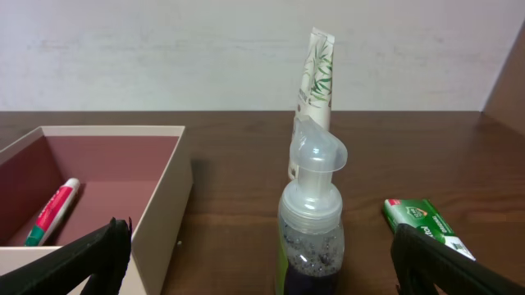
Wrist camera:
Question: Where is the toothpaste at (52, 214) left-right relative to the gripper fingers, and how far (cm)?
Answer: 24.0 cm left

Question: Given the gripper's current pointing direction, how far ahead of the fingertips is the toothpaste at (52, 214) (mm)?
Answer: ~170 mm

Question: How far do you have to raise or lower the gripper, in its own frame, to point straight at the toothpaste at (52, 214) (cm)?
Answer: 12.6 cm down

